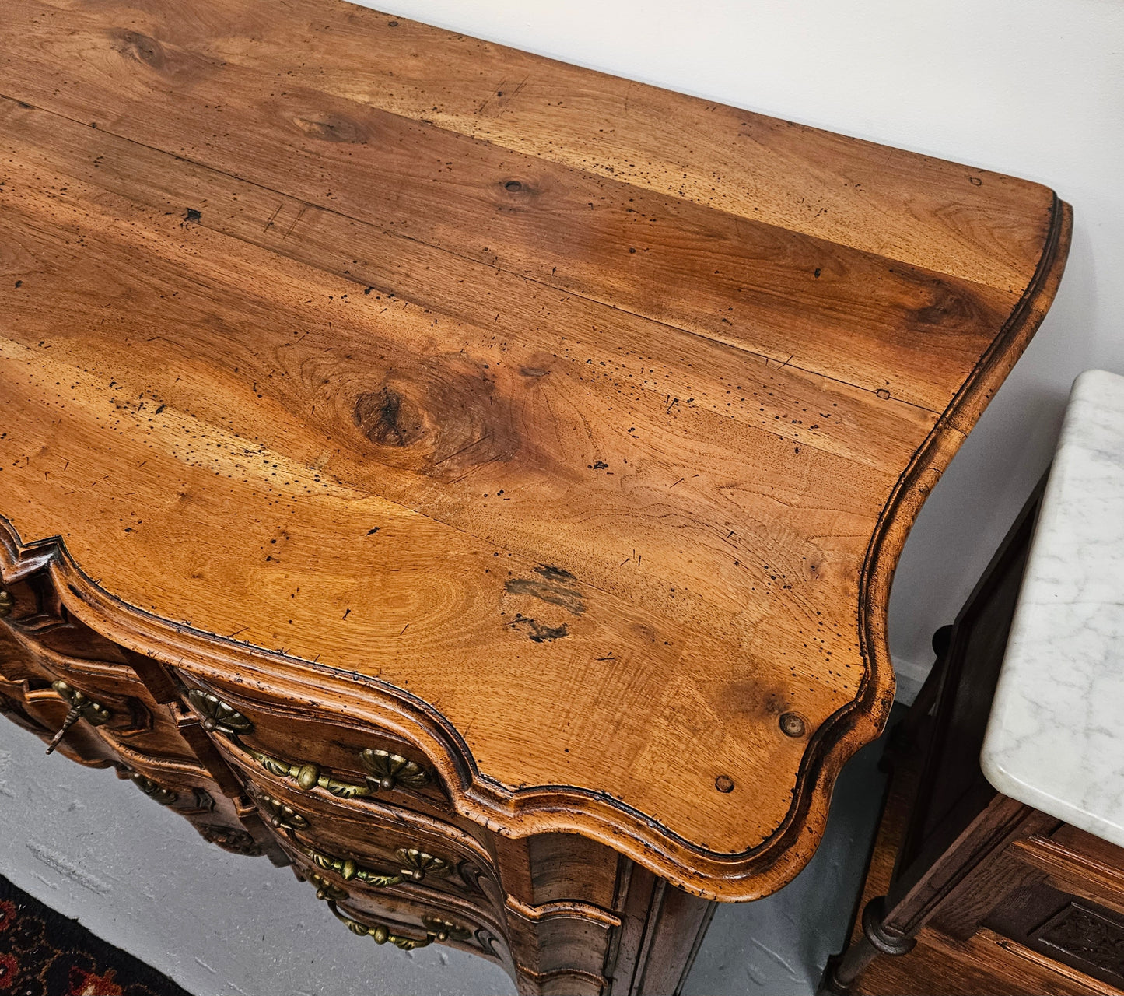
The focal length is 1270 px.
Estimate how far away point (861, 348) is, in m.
1.064
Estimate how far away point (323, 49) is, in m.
1.305
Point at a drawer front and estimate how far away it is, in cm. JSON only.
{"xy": [323, 748], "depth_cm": 104.6}
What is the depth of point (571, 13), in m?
1.331
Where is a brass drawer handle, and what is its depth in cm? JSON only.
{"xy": [309, 771], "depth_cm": 106.1}
